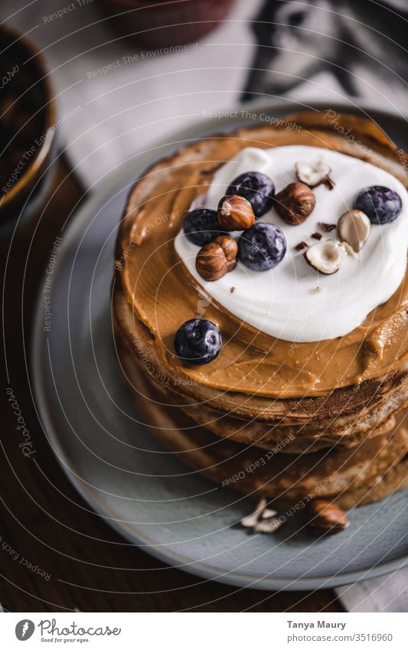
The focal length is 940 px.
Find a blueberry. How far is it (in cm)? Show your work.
Pixel: (262, 246)
Edges: (243, 263), (281, 230)
Size in the image = √((281 − 243)² + (263 − 230)²) = 50 px
Real size ≈ 1.6 cm
Depth = focal length × real size / size in the image = 940 × 1.6 / 50 = 30.1 cm
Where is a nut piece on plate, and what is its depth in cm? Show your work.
Pixel: (217, 258)
Edges: (201, 276), (233, 239)
Size in the image = √((233 − 201)² + (276 − 239)²) = 49 px
Real size ≈ 1.5 cm
Depth = focal length × real size / size in the image = 940 × 1.5 / 49 = 28.8 cm
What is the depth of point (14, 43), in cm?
36.2
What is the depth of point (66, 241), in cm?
35.8
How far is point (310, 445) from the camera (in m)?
0.31
